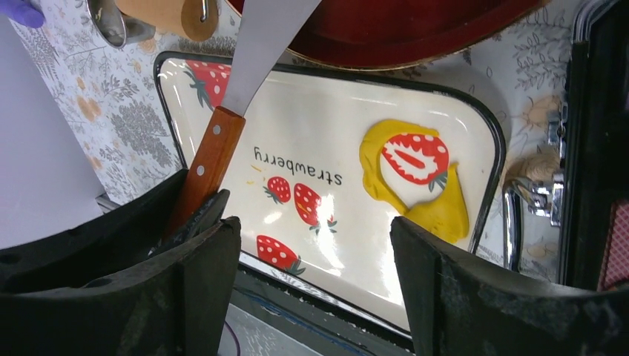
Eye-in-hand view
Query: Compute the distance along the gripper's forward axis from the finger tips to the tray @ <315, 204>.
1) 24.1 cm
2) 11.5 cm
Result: 2) 11.5 cm
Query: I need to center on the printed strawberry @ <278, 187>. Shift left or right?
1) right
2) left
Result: 2) left
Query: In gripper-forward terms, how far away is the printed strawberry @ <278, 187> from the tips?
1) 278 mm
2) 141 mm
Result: 2) 141 mm
